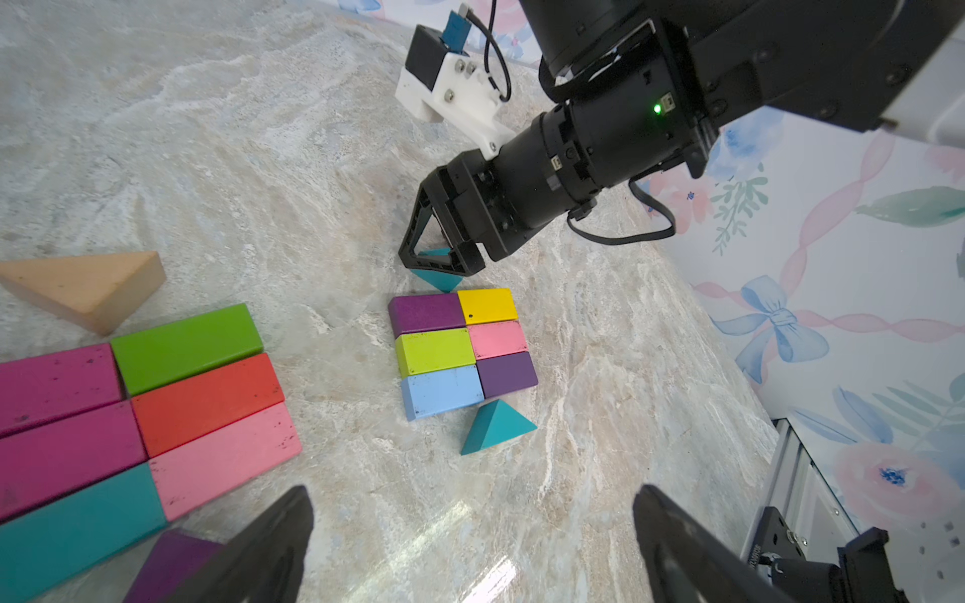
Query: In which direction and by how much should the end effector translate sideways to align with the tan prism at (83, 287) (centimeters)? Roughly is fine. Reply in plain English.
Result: Lining my fingers up with the tan prism at (83, 287) takes a sideways move of 18 cm left.
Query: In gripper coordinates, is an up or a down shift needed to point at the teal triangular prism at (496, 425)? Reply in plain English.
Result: In the end effector's frame, pointing straight at the teal triangular prism at (496, 425) requires the gripper to move down.
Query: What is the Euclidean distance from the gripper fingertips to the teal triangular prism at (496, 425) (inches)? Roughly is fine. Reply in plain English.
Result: The teal triangular prism at (496, 425) is located 6 in from the end effector's fingertips.
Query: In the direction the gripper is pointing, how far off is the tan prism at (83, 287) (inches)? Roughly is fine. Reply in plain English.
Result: Projected onto the approach axis, the distance from the fingertips to the tan prism at (83, 287) comes to 3 in.
